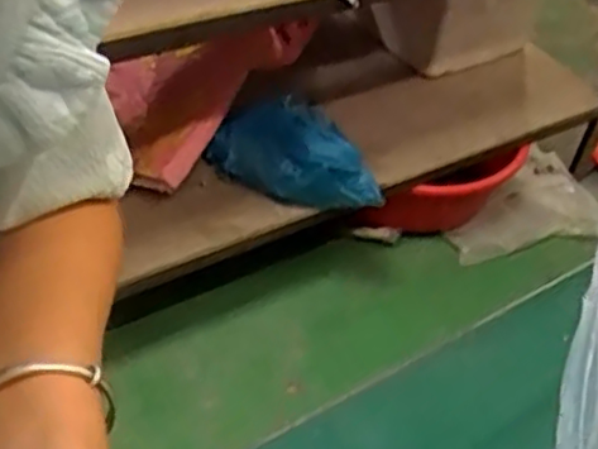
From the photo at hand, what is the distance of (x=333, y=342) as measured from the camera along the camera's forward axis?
53.32 inches

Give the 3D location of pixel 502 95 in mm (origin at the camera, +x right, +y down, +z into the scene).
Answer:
(388, -246, 1520)

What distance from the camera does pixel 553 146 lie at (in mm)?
1728

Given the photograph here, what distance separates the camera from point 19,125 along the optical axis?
276 mm

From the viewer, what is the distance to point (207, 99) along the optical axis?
1.306 metres

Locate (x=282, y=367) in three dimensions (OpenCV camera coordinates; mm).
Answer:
(-27, 234, 1292)

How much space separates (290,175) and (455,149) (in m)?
0.336

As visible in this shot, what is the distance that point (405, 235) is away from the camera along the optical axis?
4.929 ft

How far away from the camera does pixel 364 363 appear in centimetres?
133.2

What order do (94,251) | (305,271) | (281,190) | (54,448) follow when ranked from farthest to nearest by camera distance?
1. (305,271)
2. (281,190)
3. (94,251)
4. (54,448)

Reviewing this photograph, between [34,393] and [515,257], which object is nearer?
[34,393]

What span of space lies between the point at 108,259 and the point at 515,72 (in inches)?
53.05

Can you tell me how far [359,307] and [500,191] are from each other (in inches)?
16.14

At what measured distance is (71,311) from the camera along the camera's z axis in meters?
0.327

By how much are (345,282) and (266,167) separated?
32.9 centimetres

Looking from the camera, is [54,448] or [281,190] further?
[281,190]

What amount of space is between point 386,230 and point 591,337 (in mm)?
1220

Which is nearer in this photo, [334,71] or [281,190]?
[281,190]

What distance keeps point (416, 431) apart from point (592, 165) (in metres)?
1.463

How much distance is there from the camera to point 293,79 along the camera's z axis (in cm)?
144.8

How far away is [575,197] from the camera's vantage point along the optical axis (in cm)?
159.6

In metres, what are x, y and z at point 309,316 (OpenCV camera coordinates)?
(0.018, 0.162, 1.383)

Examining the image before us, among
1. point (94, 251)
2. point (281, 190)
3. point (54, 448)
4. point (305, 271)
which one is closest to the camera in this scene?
point (54, 448)
